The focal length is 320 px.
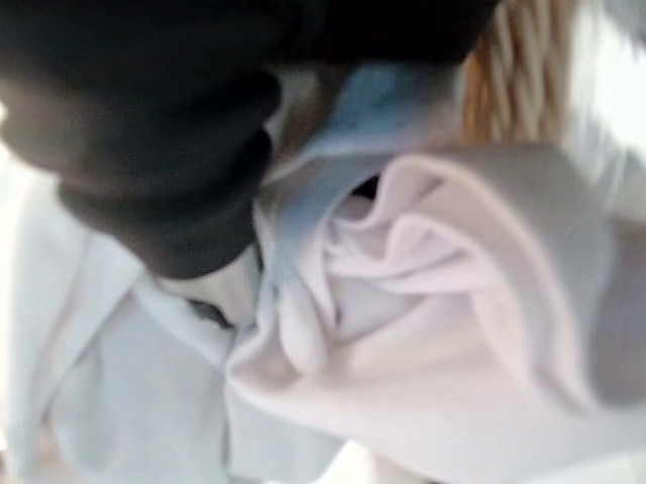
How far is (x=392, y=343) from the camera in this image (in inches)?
3.38

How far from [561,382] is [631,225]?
40 millimetres

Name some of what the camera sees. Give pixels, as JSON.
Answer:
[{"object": "garment", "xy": [453, 303]}]

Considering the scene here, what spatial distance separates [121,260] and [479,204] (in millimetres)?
101

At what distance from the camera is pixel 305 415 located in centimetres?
9.4

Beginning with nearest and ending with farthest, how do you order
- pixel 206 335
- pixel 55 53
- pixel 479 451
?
1. pixel 55 53
2. pixel 479 451
3. pixel 206 335

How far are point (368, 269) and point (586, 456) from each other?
61 mm

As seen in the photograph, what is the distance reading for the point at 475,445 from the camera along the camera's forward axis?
0.250 ft

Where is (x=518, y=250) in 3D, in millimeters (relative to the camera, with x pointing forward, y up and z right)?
(66, 1, 43)

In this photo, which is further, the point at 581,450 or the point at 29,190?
the point at 29,190

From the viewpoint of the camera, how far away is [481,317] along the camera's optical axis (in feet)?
0.244

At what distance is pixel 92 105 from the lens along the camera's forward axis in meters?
0.062

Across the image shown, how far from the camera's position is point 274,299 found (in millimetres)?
96

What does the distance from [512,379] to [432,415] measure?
2.1 cm

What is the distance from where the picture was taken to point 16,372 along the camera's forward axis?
0.322ft

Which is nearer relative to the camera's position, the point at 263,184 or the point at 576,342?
the point at 576,342

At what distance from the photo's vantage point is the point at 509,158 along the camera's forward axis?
7.2 cm

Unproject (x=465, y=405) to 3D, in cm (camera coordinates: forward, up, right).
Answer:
(7.6, -3.5, 3.8)
